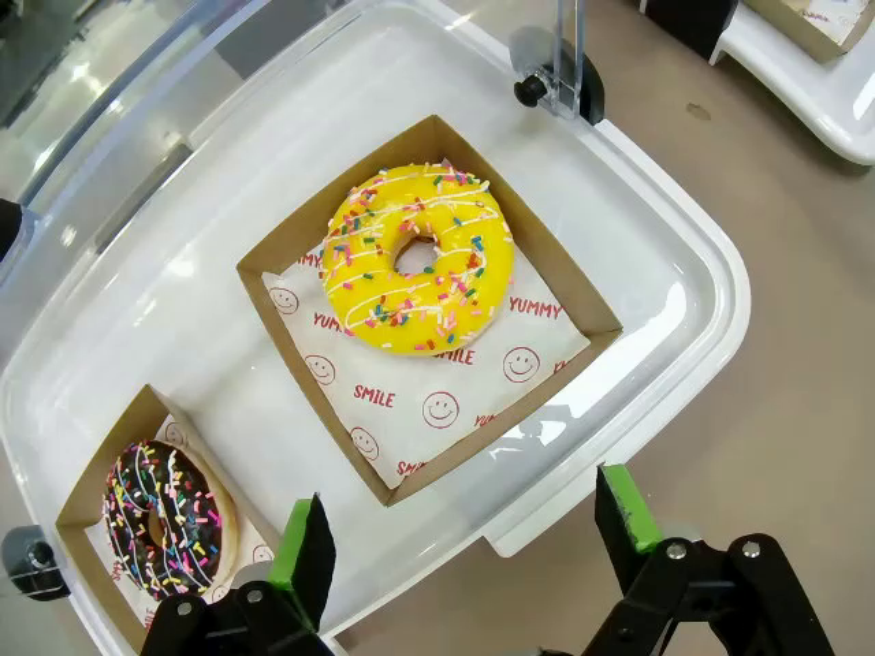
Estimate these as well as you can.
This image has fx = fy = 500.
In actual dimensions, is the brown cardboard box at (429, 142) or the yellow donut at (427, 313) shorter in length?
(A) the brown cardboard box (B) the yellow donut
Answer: B
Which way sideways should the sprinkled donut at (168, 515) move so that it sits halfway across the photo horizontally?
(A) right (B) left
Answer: A
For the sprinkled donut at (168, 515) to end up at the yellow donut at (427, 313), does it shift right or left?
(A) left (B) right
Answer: B
